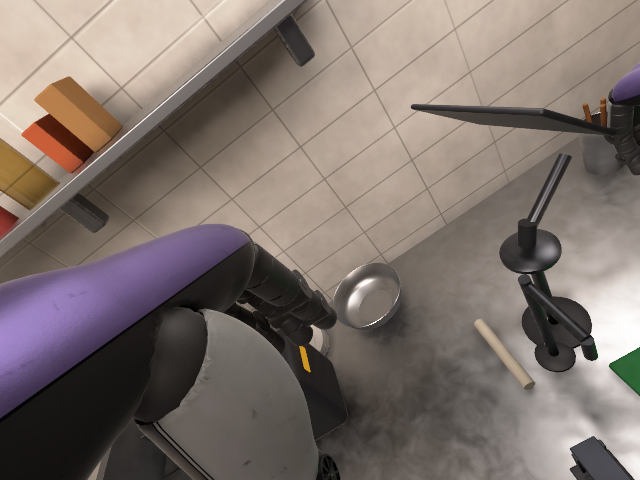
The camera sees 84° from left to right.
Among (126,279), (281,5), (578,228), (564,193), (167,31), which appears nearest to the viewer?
(126,279)

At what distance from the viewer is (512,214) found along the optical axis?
127.7cm

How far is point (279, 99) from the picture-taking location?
1.10 meters

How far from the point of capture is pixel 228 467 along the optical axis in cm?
12.0

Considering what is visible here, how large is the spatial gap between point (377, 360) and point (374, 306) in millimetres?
216

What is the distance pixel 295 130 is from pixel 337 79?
203 mm

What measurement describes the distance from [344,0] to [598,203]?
3.253 ft

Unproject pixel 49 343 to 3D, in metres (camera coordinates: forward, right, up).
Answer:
(0.083, -0.063, -0.024)

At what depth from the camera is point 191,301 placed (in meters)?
0.14

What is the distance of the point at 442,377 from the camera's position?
3.426 feet

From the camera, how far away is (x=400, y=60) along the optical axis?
3.663 feet

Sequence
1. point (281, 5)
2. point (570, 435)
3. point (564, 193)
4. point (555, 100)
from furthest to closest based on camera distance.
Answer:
point (555, 100)
point (564, 193)
point (570, 435)
point (281, 5)

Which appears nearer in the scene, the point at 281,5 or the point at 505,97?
the point at 281,5

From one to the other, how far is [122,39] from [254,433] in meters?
1.12

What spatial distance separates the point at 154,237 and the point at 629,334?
141.3 cm

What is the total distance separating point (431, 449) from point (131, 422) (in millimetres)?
1163

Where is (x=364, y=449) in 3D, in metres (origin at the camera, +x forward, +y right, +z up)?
(1.037, 0.130, -0.613)

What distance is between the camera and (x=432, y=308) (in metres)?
1.21

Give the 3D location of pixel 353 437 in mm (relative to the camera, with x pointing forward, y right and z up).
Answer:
(1079, 102, -601)

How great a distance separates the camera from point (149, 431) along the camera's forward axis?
11.6 centimetres

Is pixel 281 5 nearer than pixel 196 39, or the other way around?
pixel 281 5

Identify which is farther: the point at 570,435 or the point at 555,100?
the point at 555,100

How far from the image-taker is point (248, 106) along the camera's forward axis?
1091 mm
